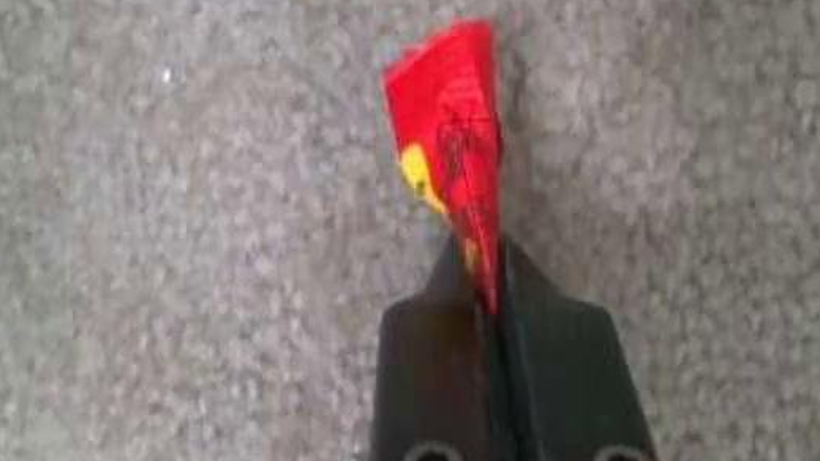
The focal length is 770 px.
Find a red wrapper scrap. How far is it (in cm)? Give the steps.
Position in the image: (454, 144)
Opposite edges: (401, 171), (500, 164)
Size in pixels = sqrt((500 - 401)^2 + (171 - 164)^2) = 99 px
Physical size ≈ 1.6 cm
Distance = focal length * physical size / size in pixels = 770 * 1.6 / 99 = 12.4 cm
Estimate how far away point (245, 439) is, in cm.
13.6
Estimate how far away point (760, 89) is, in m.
0.12
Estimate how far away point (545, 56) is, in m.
0.13
